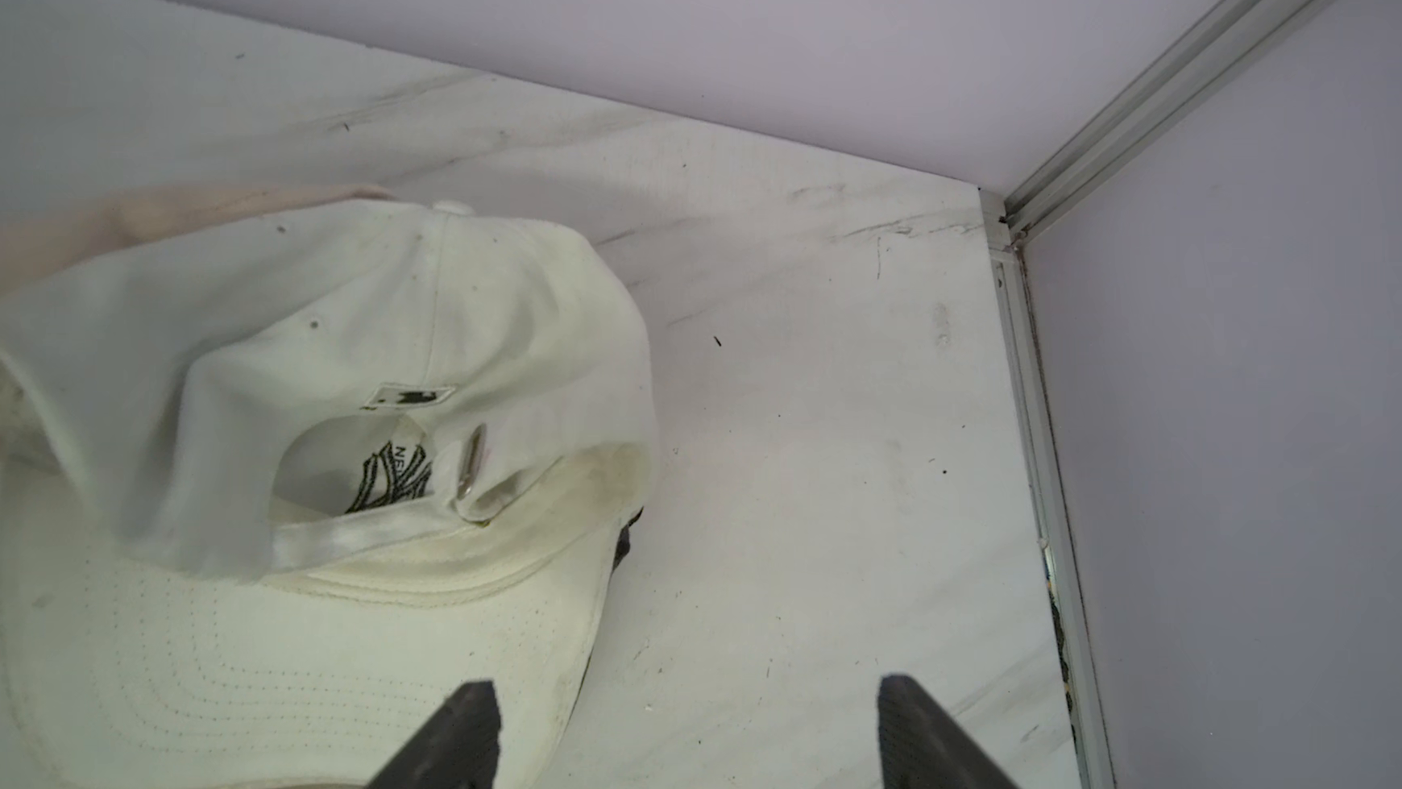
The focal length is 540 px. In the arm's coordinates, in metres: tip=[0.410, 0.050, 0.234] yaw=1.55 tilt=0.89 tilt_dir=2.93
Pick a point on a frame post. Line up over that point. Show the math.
Frame post: at (1039, 446)
Going straight down, the gripper lands at: (592, 665)
Gap right in the image: about 0.343 m
Gap up in the image: about 0.148 m
Image right, in the arm's axes = (cos(yaw), sin(yaw)) = (cos(1.55), sin(1.55)) = (0.021, 1.000)
Image up, in the arm's axes = (-sin(yaw), cos(yaw)) = (-1.000, 0.021)
Move = gap right * image right + gap up * image up = 0.343 * (0.021, 1.000) + 0.148 * (-1.000, 0.021) = (-0.141, 0.346) m
New position = tip + move = (0.410, 0.050) + (-0.141, 0.346) = (0.269, 0.396) m
Length of the move = sqrt((-0.141)^2 + 0.346^2) = 0.374 m
Lined up to begin with (within 0.02 m)? 0.374 >= 0.02, so no
